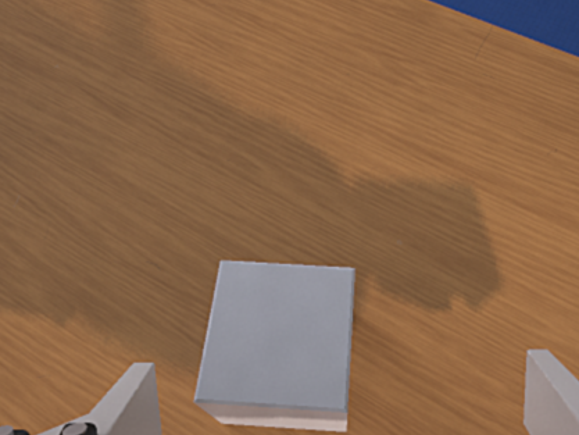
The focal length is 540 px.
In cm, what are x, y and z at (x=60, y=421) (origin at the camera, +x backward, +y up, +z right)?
(-19.7, -7.0, -7.8)

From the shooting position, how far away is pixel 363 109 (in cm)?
25.1

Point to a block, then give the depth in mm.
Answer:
(278, 346), 158 mm

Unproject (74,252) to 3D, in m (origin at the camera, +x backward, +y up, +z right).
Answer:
(-0.228, -0.014, -0.086)

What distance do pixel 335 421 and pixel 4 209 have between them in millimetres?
167

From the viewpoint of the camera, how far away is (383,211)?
0.736 feet

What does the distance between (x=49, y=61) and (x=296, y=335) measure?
0.21 m

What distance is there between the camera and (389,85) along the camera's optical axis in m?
0.26

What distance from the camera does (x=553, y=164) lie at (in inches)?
8.98

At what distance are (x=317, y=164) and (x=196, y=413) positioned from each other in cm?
11.1

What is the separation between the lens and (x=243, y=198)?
23.3 centimetres

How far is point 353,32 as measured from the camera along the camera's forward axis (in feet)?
0.90

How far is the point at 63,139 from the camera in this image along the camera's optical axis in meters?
0.26

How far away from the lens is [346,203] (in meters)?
0.23
